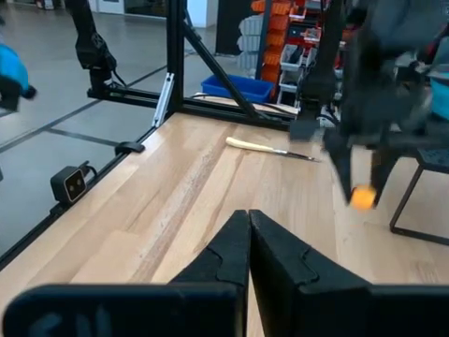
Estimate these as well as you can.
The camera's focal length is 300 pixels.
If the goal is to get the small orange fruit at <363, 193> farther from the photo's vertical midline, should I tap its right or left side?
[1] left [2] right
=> 1
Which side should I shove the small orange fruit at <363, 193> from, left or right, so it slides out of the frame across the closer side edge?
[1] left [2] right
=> 1
